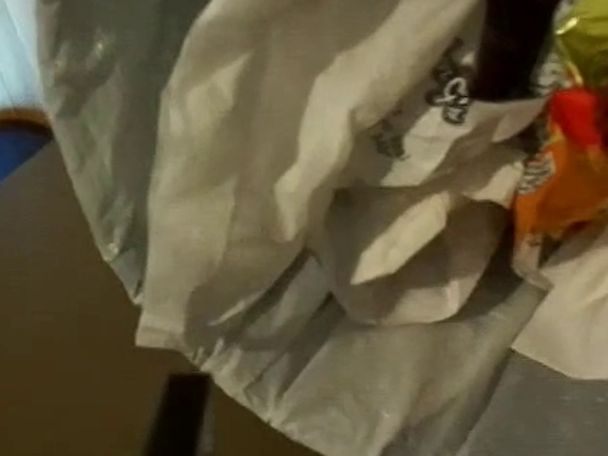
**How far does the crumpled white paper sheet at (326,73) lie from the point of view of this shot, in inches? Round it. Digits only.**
13

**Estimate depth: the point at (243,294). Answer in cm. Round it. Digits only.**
37

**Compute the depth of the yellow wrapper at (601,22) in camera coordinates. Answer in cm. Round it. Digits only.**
35

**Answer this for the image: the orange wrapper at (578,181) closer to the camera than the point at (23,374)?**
Yes

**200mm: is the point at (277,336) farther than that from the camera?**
Yes

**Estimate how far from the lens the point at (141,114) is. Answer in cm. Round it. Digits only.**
35

